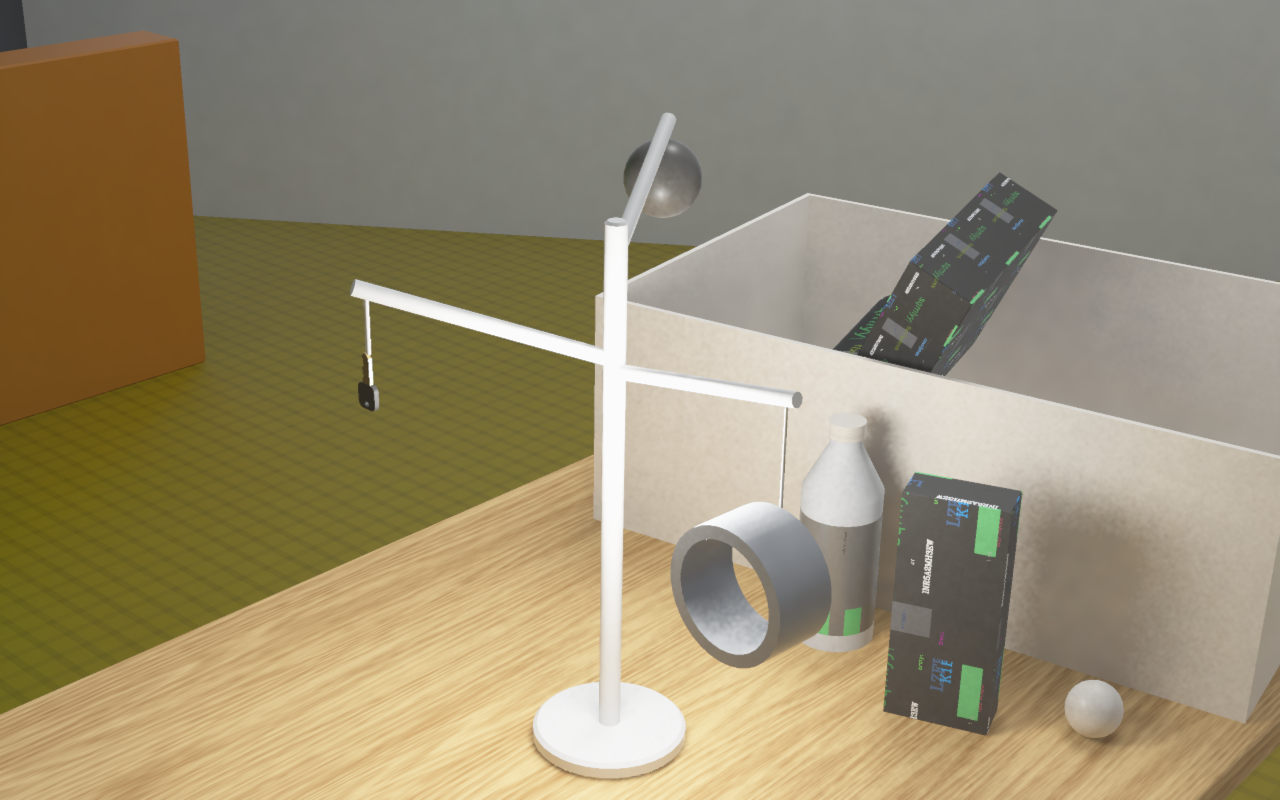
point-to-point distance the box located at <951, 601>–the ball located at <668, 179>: 1.2 feet
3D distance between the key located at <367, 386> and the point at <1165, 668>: 2.2 feet
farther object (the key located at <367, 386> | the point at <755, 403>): the point at <755, 403>
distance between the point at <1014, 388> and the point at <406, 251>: 8.9 feet
